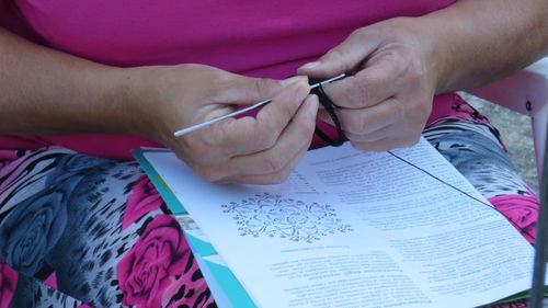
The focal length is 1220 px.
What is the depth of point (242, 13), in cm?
91.8
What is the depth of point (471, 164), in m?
0.98
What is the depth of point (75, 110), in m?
0.92
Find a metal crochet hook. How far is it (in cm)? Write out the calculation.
Location: (246, 109)
Endpoints: (173, 133), (344, 73)
Apparent size = sqrt((344 - 173)**2 + (133 - 73)**2) = 181 px
Real size ~ 12.3 cm
Depth = focal length * real size / apparent size = 1220 * 12.3 / 181 = 82.9 cm
